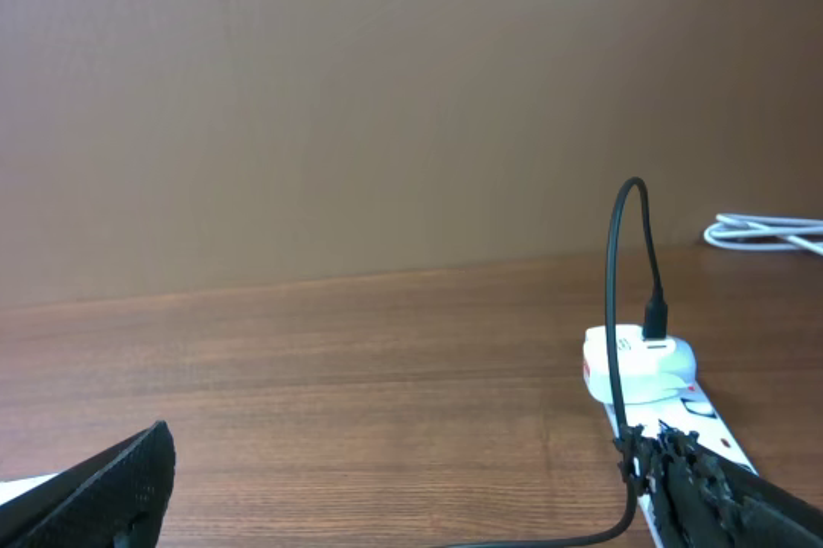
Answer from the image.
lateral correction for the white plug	right
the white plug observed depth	12.7 in
